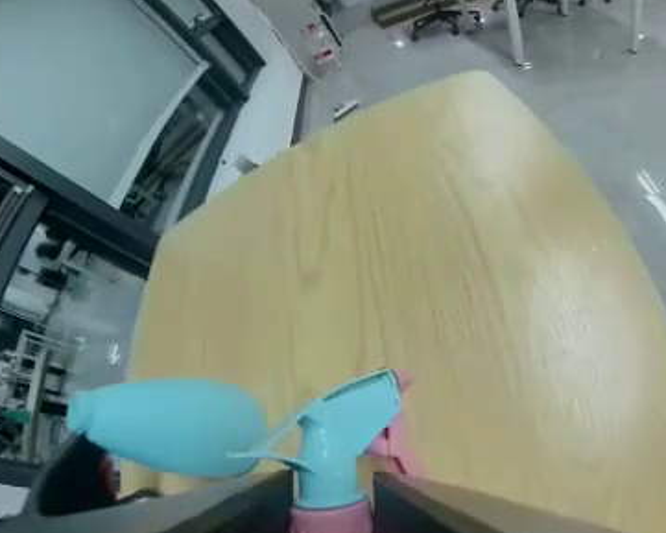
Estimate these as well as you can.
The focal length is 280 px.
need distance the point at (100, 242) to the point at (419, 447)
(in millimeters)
1405 millimeters.
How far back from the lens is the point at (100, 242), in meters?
1.031 meters.
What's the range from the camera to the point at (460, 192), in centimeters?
23.9 centimeters.
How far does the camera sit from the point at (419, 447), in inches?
5.6 inches.
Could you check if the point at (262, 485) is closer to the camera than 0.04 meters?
No.
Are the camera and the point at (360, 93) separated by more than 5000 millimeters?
No.
